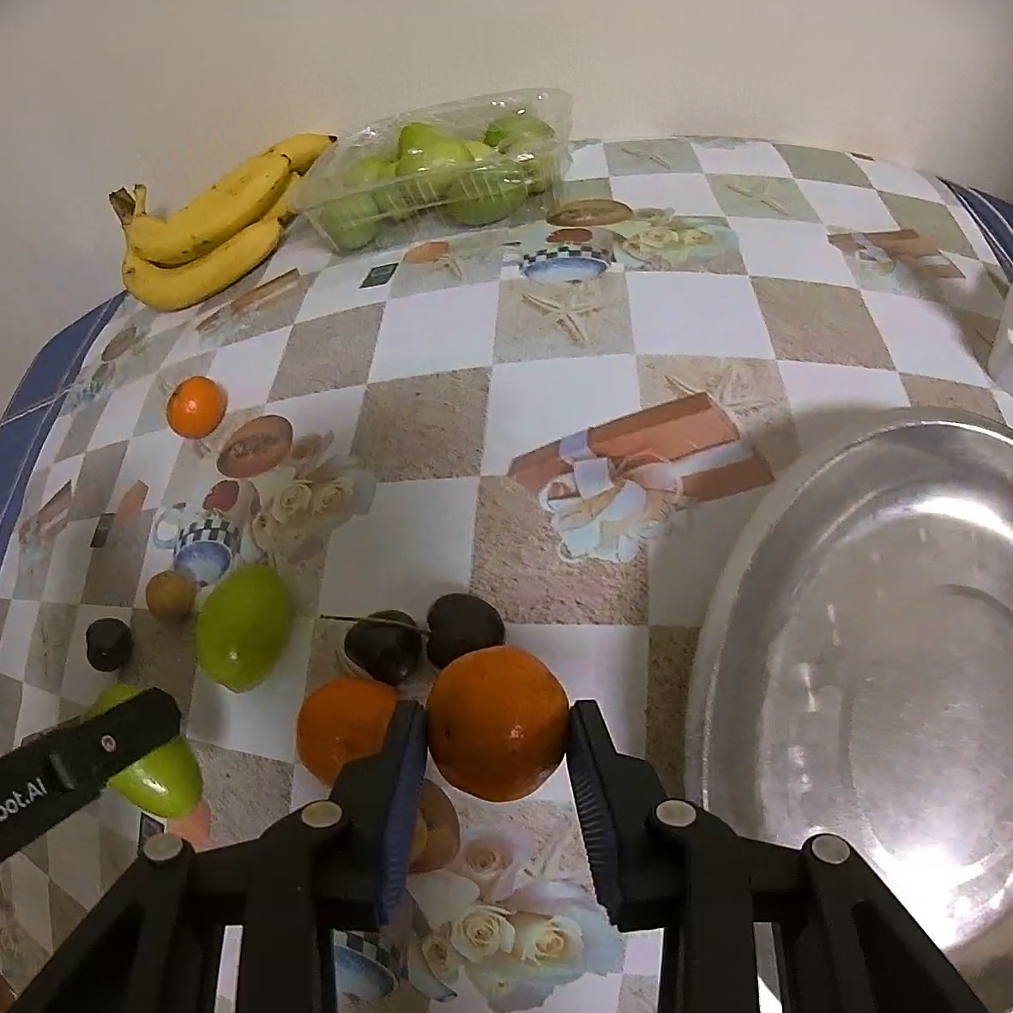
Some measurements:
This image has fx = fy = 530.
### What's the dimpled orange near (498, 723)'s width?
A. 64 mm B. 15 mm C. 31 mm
C

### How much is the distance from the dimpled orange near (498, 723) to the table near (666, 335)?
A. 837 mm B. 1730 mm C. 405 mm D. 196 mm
D

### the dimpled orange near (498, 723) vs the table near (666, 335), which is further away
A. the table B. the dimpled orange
A

